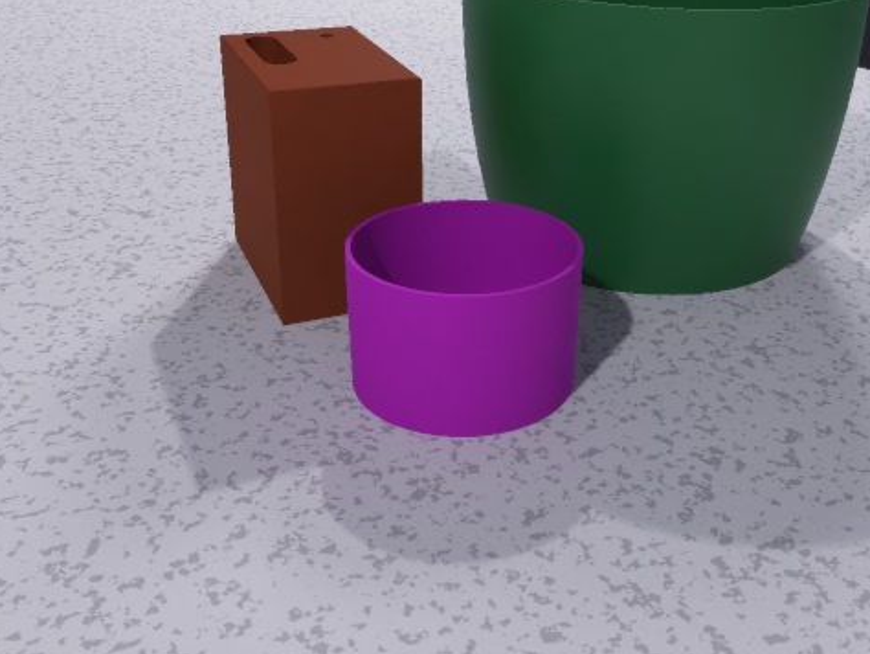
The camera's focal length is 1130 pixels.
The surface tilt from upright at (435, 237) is 1°.
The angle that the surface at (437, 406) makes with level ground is 89°.
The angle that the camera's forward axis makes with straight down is 62°.
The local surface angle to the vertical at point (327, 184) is 0°.
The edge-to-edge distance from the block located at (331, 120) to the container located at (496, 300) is 16 mm.
